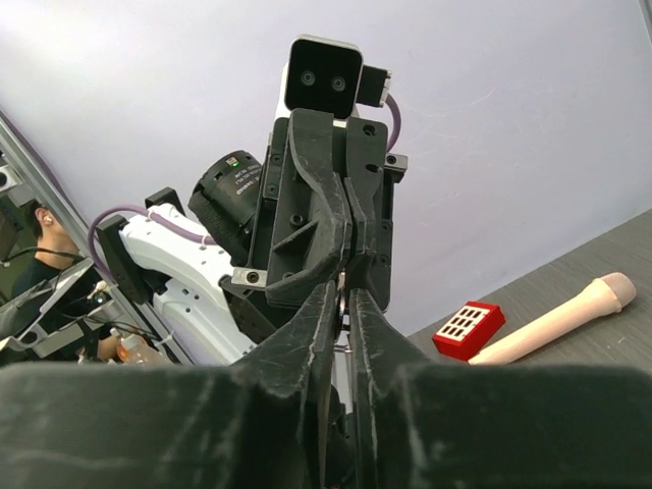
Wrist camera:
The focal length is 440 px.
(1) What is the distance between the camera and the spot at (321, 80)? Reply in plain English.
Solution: The range from the camera to the spot at (321, 80) is 25.6 centimeters.
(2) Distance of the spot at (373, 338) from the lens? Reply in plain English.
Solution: The spot at (373, 338) is at a depth of 9.6 centimeters.
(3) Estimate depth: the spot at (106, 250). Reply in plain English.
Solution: The estimated depth of the spot at (106, 250) from the camera is 49.5 centimeters.
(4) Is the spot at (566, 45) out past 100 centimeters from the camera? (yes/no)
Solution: No
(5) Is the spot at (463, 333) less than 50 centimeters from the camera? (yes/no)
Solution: No
